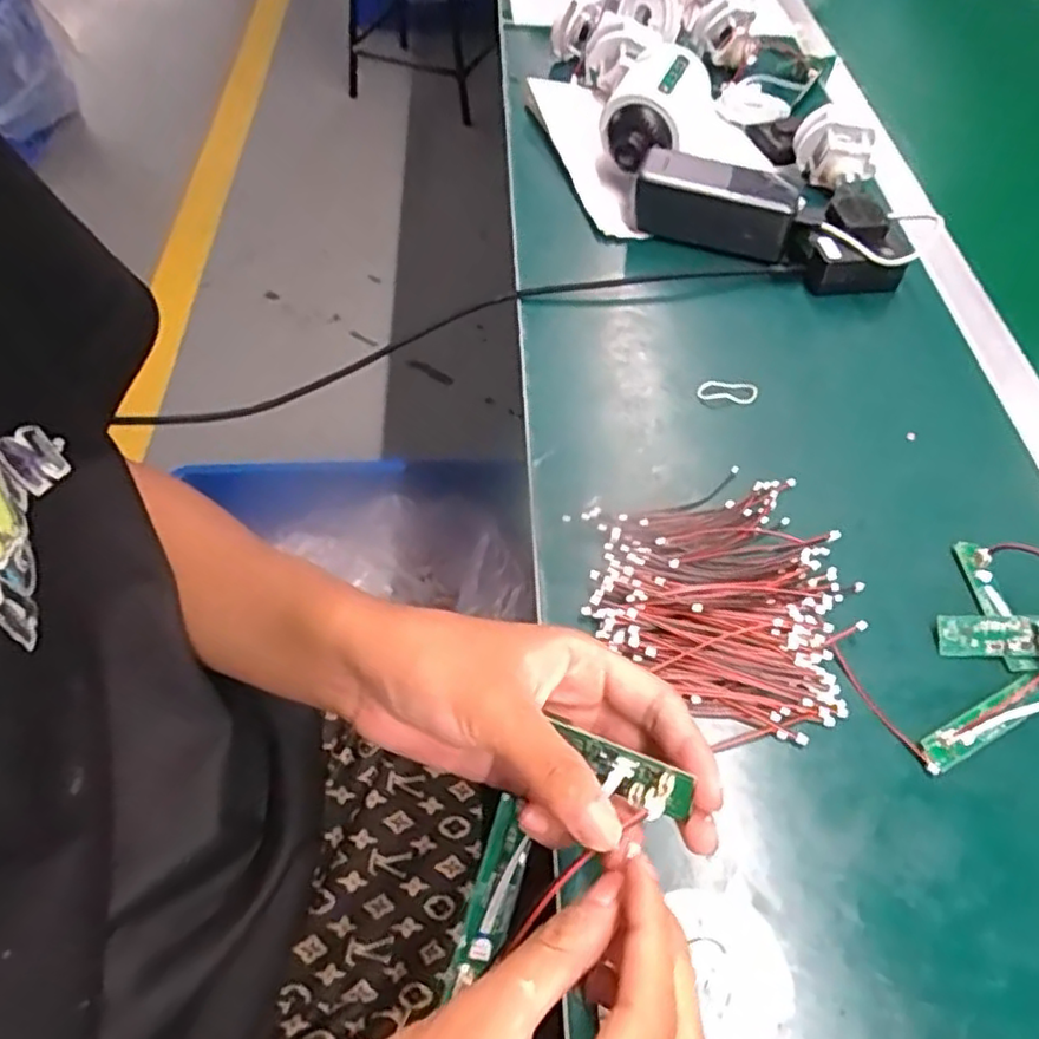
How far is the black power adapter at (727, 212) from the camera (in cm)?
61.2
